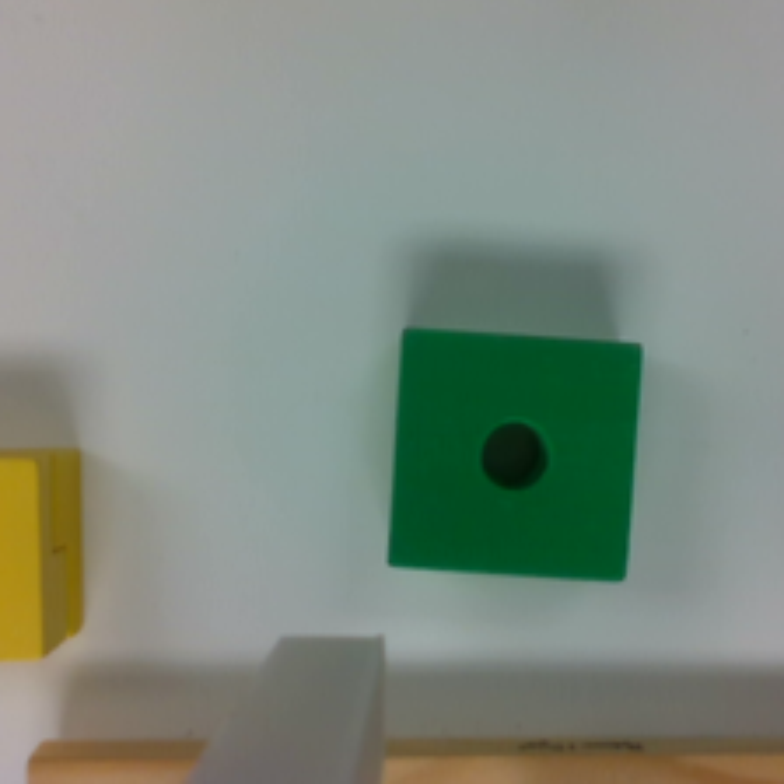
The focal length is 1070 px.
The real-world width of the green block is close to 5.9 cm.
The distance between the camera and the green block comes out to 27.8 cm.
